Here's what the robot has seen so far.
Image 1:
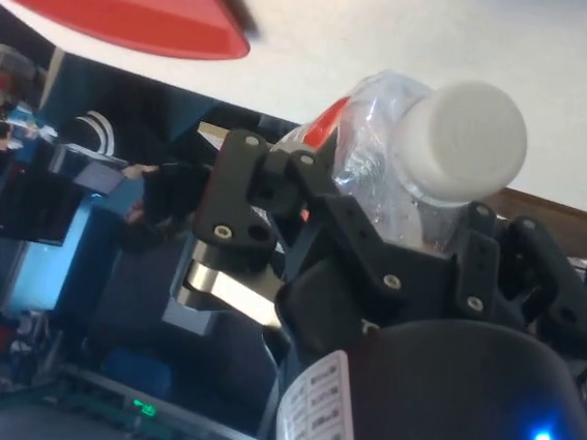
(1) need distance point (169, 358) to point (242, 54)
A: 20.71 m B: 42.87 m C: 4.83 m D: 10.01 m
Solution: C: 4.83 m
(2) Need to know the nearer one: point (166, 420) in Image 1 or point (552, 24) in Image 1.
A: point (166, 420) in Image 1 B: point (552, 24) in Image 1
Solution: B: point (552, 24) in Image 1
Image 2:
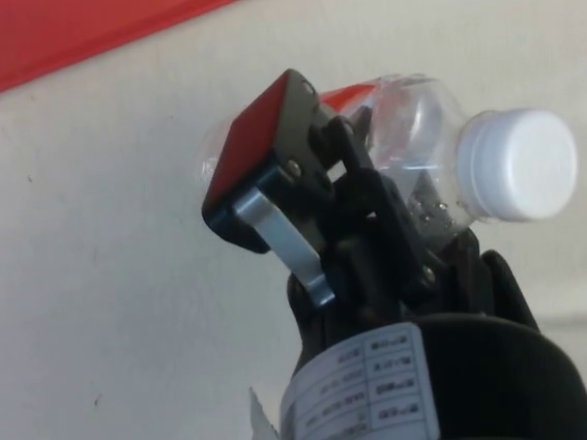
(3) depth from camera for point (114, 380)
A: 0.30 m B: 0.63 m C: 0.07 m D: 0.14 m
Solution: B: 0.63 m
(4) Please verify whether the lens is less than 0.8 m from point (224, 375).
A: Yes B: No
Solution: A: Yes
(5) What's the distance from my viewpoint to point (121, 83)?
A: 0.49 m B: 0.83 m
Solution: A: 0.49 m
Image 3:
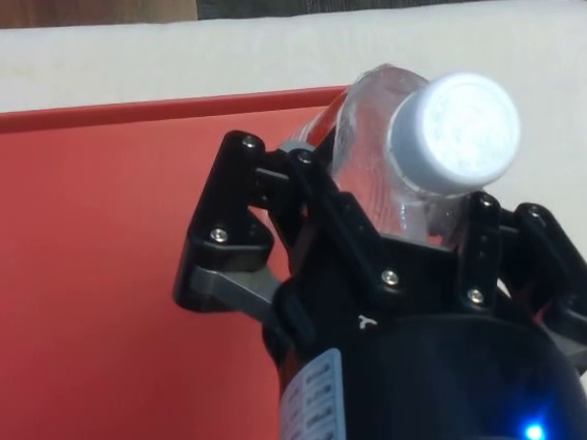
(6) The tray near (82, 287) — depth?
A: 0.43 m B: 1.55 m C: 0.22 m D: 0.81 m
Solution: A: 0.43 m
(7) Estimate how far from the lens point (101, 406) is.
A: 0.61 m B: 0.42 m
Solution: B: 0.42 m
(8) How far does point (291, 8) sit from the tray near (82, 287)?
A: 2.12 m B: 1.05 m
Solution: B: 1.05 m
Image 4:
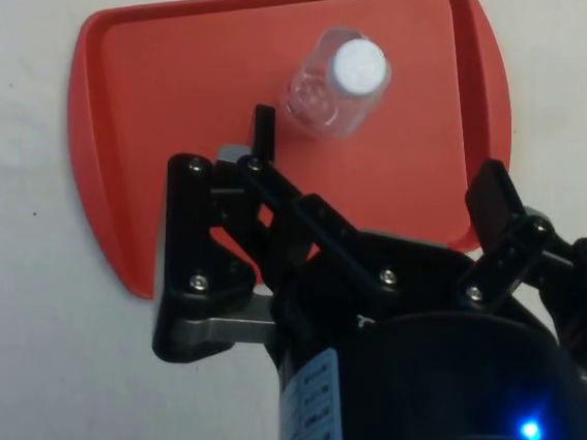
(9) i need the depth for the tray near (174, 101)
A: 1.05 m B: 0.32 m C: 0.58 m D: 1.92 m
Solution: C: 0.58 m
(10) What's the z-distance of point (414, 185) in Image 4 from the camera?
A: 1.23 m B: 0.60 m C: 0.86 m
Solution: B: 0.60 m
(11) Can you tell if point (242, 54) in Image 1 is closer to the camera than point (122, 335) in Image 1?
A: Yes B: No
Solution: A: Yes
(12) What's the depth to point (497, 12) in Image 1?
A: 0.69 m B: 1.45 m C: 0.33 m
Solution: C: 0.33 m
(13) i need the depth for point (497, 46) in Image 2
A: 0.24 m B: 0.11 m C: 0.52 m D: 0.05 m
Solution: C: 0.52 m
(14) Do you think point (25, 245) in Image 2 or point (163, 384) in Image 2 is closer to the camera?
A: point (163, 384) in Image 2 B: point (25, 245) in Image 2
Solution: B: point (25, 245) in Image 2
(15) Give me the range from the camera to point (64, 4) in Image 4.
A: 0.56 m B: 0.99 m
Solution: A: 0.56 m
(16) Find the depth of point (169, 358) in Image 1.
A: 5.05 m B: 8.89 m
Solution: A: 5.05 m
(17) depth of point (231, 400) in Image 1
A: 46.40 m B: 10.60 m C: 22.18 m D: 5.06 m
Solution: D: 5.06 m
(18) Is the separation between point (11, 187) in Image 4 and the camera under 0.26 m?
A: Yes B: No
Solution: B: No
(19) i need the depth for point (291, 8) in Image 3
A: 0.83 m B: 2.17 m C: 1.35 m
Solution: C: 1.35 m
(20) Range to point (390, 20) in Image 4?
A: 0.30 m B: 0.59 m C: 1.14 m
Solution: B: 0.59 m
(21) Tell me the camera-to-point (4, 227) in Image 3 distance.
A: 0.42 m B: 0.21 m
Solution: A: 0.42 m
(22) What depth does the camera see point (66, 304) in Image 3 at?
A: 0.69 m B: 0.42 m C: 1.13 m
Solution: B: 0.42 m
